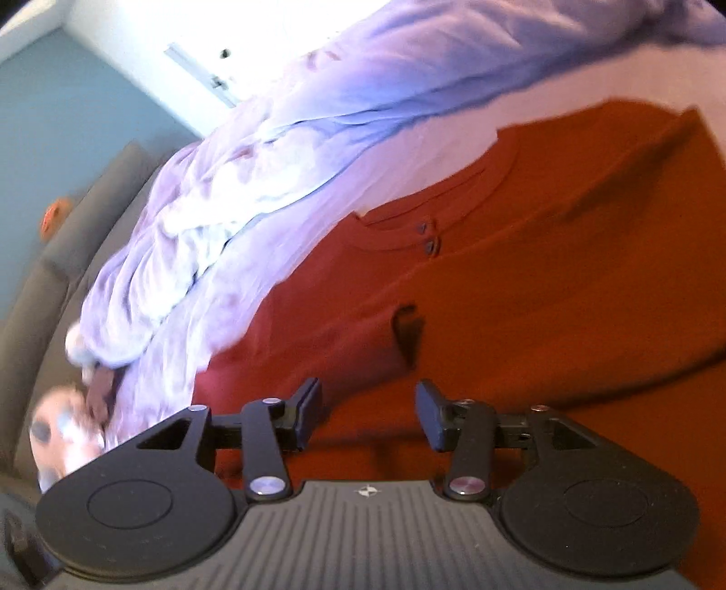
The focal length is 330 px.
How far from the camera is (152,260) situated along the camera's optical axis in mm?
672

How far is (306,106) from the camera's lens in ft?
1.446

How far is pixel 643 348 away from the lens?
0.381 ft

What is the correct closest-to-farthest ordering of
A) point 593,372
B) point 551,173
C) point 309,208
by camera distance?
point 593,372, point 551,173, point 309,208

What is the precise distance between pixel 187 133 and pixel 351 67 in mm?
2238

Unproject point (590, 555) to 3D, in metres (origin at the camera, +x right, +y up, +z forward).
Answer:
(0.034, -0.038, 0.032)

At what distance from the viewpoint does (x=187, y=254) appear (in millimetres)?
677

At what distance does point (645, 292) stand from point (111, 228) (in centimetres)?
176.6

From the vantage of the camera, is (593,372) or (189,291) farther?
(189,291)

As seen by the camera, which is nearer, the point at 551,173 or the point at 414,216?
the point at 551,173

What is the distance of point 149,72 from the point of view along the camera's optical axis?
5.111ft

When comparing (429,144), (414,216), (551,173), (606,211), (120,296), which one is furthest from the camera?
(120,296)

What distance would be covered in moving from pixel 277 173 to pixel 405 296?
1.291 ft

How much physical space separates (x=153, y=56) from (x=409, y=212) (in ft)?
8.090

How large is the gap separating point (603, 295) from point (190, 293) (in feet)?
2.496

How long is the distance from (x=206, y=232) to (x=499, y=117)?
0.617 m

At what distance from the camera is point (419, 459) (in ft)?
0.553

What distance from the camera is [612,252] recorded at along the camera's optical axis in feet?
0.485

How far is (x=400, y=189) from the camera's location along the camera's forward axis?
0.336 metres

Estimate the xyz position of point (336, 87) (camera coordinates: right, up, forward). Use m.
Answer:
(-0.042, 0.302, 0.396)

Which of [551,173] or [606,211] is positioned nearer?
[606,211]

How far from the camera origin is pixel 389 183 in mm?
361

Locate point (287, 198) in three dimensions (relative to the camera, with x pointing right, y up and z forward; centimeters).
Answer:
(-13.3, 17.9, 53.6)
